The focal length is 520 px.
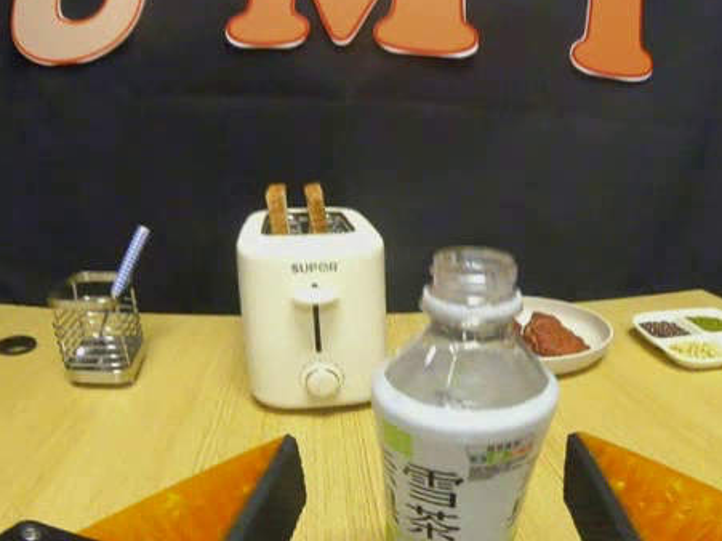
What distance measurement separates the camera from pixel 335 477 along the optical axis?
0.311m

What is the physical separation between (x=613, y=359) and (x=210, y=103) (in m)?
0.579

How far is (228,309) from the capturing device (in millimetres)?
699

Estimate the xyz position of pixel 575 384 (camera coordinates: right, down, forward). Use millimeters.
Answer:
(179, 116, 412)

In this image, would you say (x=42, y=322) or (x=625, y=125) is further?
(x=625, y=125)

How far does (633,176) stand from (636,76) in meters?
0.181

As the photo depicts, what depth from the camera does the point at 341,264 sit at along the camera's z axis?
38.8cm

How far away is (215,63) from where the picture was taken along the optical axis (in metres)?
0.605

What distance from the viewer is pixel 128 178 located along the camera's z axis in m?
0.645

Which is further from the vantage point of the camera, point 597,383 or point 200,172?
point 200,172

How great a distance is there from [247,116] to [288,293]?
35.4cm

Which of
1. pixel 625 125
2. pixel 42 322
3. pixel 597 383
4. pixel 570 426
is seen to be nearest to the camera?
pixel 570 426

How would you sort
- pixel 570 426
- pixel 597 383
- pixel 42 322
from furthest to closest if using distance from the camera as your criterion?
1. pixel 42 322
2. pixel 597 383
3. pixel 570 426

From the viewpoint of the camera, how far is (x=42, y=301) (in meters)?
0.689

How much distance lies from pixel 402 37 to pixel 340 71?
0.096m

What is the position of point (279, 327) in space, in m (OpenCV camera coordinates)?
(-0.062, 0.049, 0.388)

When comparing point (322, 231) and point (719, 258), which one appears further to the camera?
point (719, 258)

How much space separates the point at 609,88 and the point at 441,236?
0.355 meters

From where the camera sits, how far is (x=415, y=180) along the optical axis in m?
0.665

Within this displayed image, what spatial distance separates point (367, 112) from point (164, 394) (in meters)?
0.447

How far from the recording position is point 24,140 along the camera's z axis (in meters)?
0.619

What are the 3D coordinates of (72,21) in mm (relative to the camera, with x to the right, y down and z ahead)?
(-422, -379, 576)

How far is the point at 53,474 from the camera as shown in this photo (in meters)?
0.294
